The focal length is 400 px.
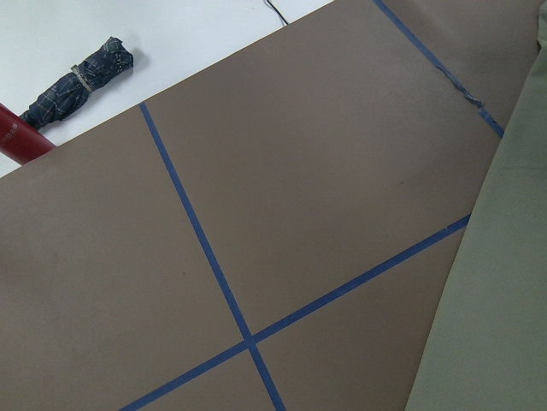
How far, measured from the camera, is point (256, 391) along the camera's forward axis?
44.3cm

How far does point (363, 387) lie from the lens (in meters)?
0.43

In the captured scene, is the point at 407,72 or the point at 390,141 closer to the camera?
the point at 390,141

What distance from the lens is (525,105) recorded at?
20.30 inches

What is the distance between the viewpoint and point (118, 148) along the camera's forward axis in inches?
23.41

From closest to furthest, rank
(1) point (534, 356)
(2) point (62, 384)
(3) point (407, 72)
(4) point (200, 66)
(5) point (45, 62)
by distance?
1. (1) point (534, 356)
2. (2) point (62, 384)
3. (3) point (407, 72)
4. (4) point (200, 66)
5. (5) point (45, 62)

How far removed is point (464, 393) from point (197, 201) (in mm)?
385

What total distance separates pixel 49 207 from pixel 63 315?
0.16 m

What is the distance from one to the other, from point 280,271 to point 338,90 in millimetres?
272

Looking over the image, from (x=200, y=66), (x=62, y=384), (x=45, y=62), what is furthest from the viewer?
(x=45, y=62)

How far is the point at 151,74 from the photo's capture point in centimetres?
77.0

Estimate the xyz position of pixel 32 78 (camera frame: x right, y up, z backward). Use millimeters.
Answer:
(-490, 263, -806)

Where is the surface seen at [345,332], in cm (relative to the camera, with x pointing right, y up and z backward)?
(8.1, -14.1, -45.0)

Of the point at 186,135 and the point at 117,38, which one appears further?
the point at 117,38

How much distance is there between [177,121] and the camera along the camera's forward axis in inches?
23.46

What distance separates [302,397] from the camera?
0.43 m

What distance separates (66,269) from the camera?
535 millimetres

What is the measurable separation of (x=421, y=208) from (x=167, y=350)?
353mm

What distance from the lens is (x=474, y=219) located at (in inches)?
18.64

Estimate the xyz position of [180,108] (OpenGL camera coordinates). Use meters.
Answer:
(-0.141, 0.151, -0.603)

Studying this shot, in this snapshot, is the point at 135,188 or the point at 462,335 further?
the point at 135,188

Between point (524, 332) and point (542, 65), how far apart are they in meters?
0.36

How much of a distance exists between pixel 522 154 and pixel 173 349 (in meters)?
0.49
